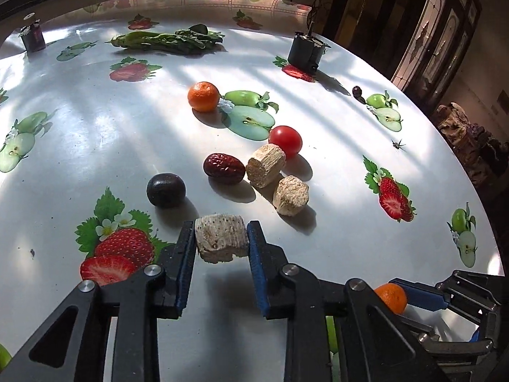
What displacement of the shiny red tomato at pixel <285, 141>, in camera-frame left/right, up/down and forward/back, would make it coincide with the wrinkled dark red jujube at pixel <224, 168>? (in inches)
left: 2.1 / down: 0.9 / back: 0.8
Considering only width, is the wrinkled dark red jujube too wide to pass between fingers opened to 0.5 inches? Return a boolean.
true
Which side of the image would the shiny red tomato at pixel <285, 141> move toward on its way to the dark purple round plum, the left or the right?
left
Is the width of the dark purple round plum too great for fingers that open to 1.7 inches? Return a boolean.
false
